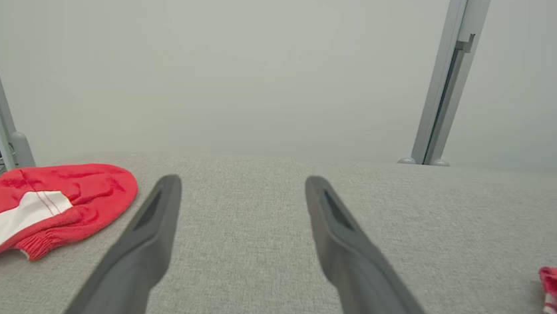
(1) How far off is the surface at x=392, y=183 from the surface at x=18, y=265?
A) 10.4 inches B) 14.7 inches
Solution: B
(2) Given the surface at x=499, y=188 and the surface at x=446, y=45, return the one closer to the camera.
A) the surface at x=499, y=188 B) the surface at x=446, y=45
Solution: A
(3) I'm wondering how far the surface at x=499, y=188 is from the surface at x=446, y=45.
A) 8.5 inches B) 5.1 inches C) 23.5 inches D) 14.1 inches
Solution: D
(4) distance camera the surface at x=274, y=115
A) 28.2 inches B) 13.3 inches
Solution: A
